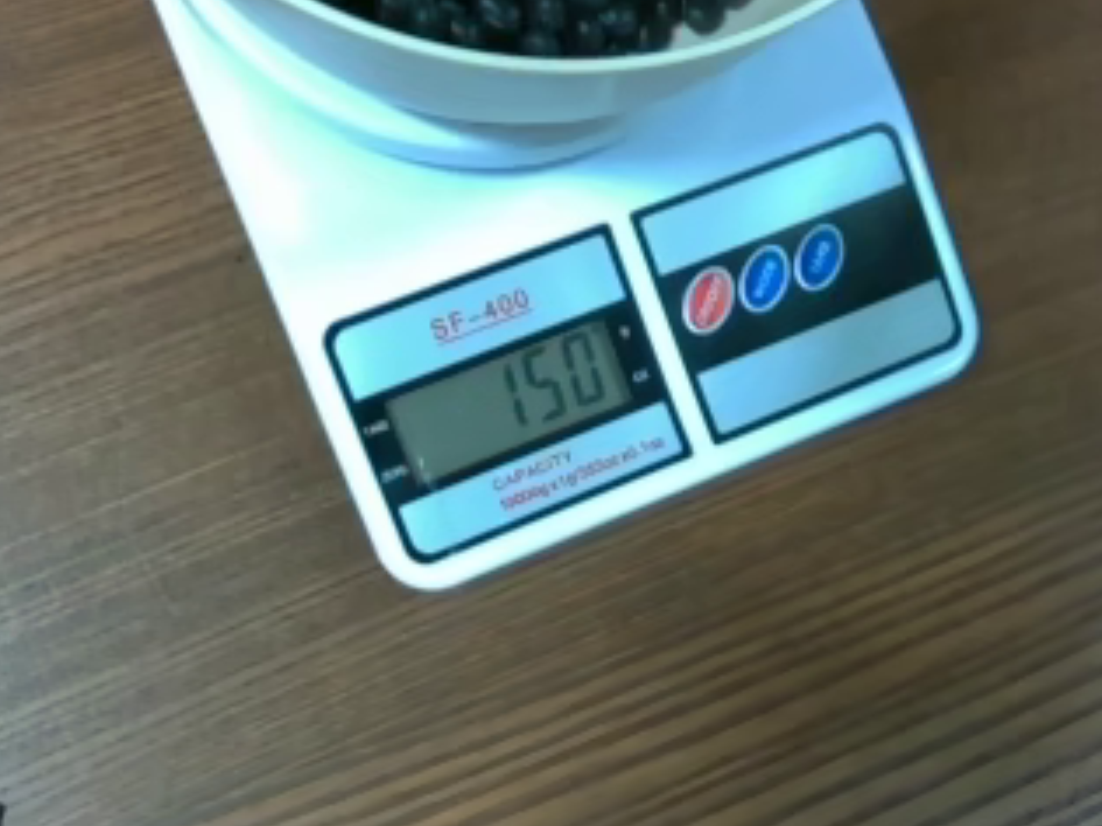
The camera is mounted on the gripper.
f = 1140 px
How far does the display extend at its longest? 51mm
Report the depth value at the scale. 253mm
Quick one: is the display under 40mm wide? yes
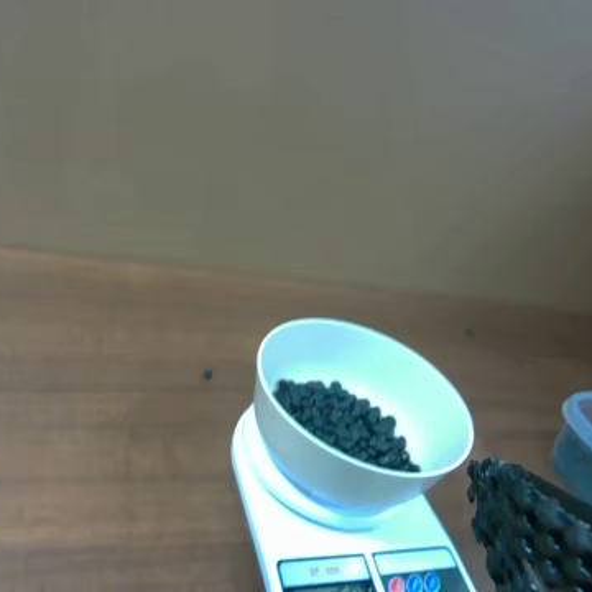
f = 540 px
Report the depth value at the bowl seen at 328,351. 469mm
Quick one: is the bowl seen at 328,351 under 100mm wide? no
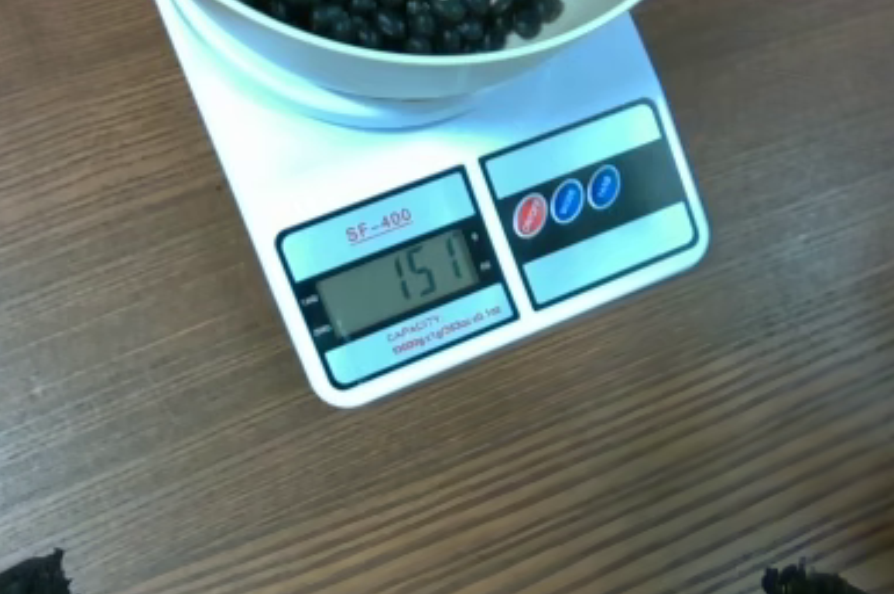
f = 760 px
Report the depth value at the bowl. 175mm
